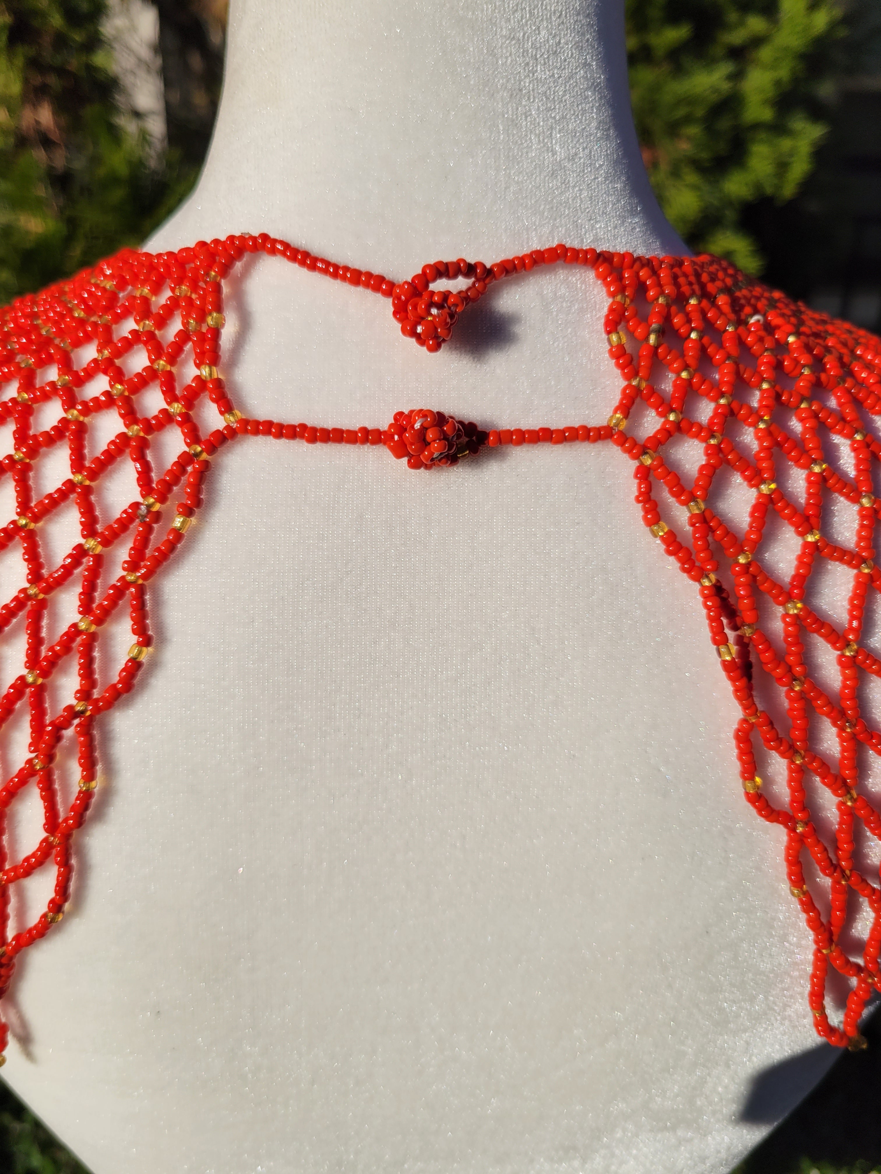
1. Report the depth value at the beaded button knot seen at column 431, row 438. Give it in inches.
9.7
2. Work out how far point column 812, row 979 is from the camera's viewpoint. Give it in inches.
10.1
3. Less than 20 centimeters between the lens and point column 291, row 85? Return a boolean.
false
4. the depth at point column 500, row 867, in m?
0.247
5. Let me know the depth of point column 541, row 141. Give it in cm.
27.6
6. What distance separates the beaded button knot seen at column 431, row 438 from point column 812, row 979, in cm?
14.9
